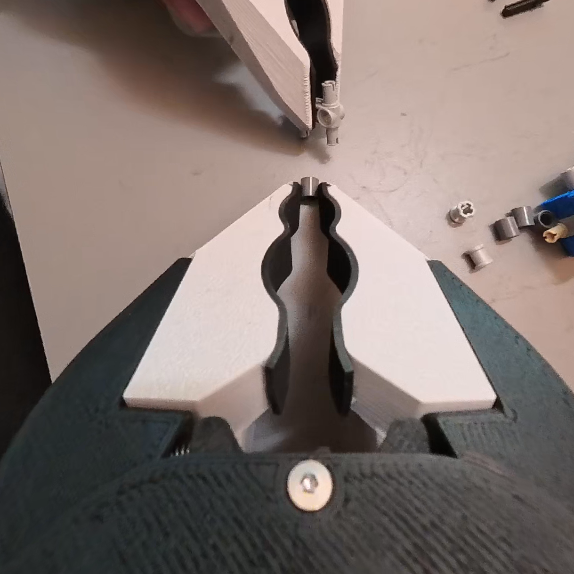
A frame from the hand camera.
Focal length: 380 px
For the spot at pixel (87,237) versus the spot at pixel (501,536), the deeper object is the spot at pixel (87,237).
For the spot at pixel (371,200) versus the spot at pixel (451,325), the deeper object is the spot at pixel (371,200).
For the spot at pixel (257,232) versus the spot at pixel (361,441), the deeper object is the spot at pixel (361,441).
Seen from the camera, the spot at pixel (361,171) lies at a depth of 152 mm.
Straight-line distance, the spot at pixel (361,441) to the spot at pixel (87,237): 126 mm.
